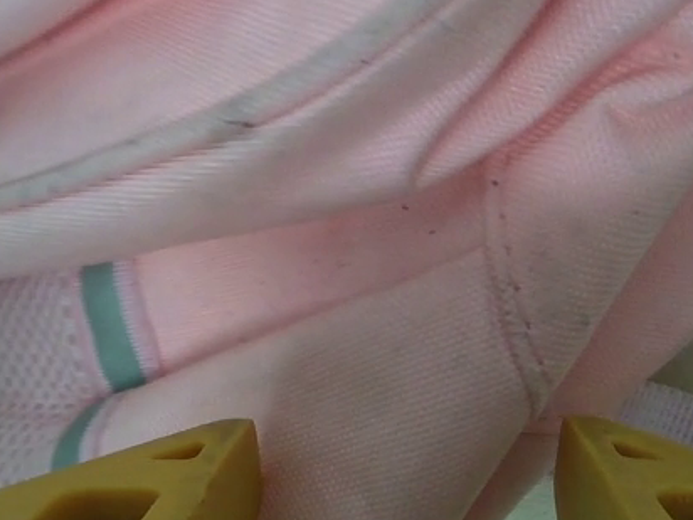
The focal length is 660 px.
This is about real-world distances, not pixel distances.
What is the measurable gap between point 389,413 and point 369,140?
1.52 inches

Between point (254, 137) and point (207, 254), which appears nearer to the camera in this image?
point (254, 137)

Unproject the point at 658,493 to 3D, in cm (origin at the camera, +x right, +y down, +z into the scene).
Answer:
(3.4, 2.5, 7.0)

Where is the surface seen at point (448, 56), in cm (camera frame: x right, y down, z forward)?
(1.4, -2.7, 8.5)

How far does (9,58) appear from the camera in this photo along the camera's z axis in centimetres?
11.2

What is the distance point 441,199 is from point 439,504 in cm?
4.4

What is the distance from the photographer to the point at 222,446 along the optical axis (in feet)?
0.279

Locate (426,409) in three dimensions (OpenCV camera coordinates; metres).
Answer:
(0.011, 0.021, 0.095)

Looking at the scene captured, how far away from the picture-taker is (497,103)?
0.291 feet

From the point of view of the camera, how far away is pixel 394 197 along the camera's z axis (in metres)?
0.096

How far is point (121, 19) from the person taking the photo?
0.105m

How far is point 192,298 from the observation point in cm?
11.5

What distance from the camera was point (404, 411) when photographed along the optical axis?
9.5 cm

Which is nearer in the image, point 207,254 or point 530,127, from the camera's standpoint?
point 530,127

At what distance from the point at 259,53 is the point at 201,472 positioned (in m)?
0.054

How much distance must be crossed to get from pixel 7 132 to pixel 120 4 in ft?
0.091

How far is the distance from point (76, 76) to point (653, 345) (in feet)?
0.330

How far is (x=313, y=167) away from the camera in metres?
0.095

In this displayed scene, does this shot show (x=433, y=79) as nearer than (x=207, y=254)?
Yes

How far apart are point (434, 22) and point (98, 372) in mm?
85

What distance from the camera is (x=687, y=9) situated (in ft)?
0.270
